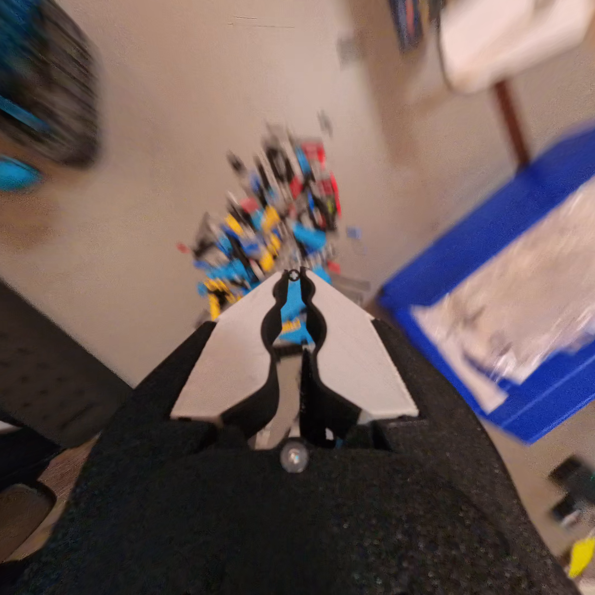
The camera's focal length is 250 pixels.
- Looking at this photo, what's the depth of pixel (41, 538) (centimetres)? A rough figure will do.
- Maybe 53 cm.
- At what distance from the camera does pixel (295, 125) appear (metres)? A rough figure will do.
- Close to 0.24 m.
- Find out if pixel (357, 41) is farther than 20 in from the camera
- No.
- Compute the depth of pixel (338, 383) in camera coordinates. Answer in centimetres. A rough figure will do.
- Its depth is about 7 cm.
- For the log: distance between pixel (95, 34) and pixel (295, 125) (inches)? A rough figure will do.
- My estimate is 7 in.
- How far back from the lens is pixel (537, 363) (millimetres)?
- It's 292 mm away.
